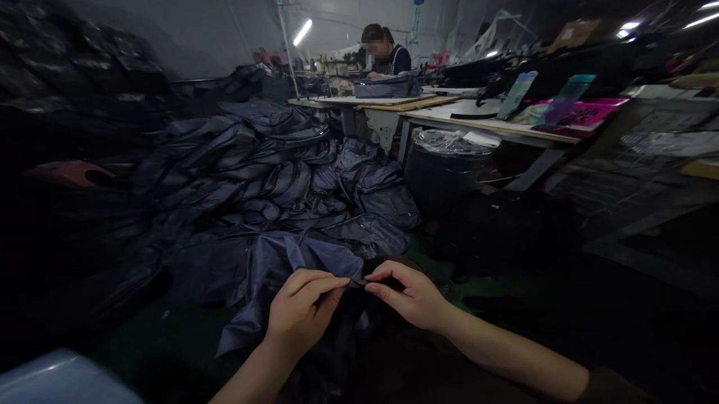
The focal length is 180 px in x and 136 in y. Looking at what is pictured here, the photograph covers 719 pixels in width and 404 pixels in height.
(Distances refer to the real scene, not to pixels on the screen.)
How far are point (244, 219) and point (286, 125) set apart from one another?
85.3 centimetres

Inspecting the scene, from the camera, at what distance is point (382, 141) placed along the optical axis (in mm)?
1313

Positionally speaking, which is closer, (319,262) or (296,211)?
(319,262)

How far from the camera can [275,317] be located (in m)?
0.188

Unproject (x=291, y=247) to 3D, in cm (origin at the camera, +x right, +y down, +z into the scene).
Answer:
(-12.6, 9.9, 30.6)

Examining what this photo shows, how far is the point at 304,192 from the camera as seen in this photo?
1110mm

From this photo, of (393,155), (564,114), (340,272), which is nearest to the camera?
(340,272)

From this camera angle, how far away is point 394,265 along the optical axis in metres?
0.239

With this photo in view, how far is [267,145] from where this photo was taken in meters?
1.060

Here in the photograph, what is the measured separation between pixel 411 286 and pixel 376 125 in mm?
1331

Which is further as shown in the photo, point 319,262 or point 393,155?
point 393,155

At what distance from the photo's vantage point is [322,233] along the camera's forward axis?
0.497m

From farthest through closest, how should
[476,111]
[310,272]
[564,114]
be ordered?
[476,111] > [564,114] > [310,272]

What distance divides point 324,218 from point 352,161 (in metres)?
0.531

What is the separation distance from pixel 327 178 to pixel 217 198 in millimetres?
661

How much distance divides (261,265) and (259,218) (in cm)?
93.5

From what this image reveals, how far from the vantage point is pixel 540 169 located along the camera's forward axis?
0.758m

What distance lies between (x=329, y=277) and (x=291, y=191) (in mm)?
989

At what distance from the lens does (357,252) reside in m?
0.666

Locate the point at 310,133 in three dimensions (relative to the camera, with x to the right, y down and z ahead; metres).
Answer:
(-0.365, -0.628, 1.188)

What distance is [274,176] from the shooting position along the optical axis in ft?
3.709

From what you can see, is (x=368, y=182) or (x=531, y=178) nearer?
(x=531, y=178)

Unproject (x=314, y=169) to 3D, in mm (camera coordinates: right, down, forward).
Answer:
(-361, -327, 1264)
